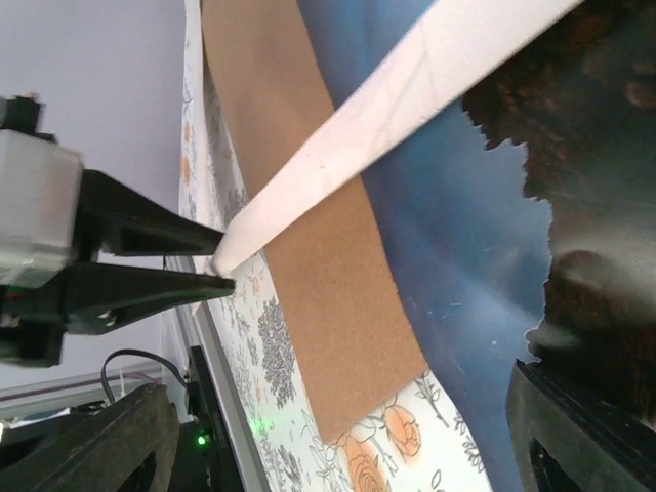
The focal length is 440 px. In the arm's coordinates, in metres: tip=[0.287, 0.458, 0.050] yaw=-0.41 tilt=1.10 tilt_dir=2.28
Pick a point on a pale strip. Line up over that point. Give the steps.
Pale strip: at (465, 36)
Going straight down, the gripper lands at: (466, 378)
Error right in the picture ≈ 0.010 m
Error up in the picture ≈ 0.081 m
Picture right, in the arm's axes = (cos(yaw), sin(yaw)) = (cos(-0.41), sin(-0.41)) = (0.917, -0.399)
Picture up, in the arm's axes = (-sin(yaw), cos(yaw)) = (0.399, 0.917)
Move = error right × picture right + error up × picture up = 0.010 × (0.917, -0.399) + 0.081 × (0.399, 0.917) = (0.041, 0.070) m
Target = tip + move = (0.287, 0.458) + (0.041, 0.070) = (0.328, 0.528) m
Length of the move = √(0.041² + 0.070²) = 0.081 m
Lined up before moving (within 0.02 m)? 0.081 ≥ 0.02, so no
